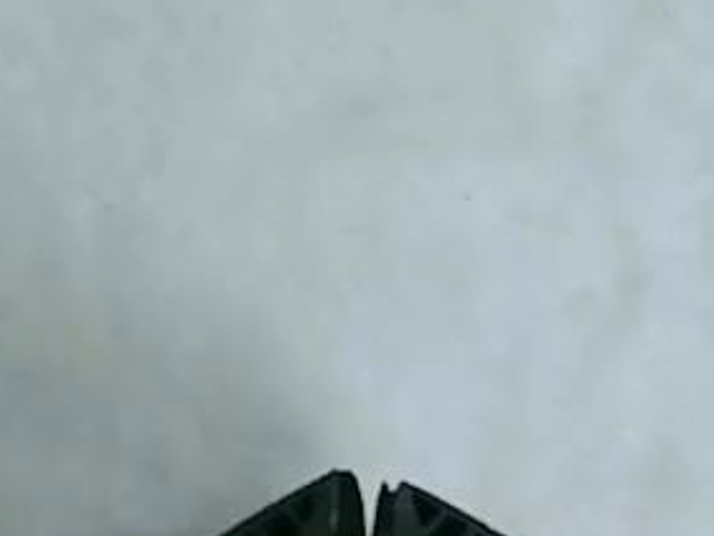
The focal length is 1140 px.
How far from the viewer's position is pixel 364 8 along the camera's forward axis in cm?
15.4

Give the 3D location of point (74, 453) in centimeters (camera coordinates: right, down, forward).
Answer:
(-3.6, 2.3, 14.6)

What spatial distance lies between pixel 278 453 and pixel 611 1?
77 mm

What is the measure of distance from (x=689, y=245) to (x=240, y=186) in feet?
0.21

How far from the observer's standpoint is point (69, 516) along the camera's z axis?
146 mm

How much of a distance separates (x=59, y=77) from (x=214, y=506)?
0.188 feet

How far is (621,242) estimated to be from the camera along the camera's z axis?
0.525 ft

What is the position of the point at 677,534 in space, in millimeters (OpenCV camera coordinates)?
(47, 39, 162)

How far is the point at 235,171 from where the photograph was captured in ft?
0.49

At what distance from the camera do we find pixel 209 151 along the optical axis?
15.0 cm

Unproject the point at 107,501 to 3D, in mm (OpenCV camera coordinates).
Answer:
(-32, 30, 147)

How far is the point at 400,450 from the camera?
154 millimetres

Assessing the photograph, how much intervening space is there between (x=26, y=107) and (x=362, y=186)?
0.04 meters

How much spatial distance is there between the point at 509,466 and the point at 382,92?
0.176 feet

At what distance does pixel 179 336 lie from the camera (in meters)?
0.15

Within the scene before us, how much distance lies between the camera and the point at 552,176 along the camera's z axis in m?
0.16

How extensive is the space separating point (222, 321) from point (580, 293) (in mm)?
50

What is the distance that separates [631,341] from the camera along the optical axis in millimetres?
160
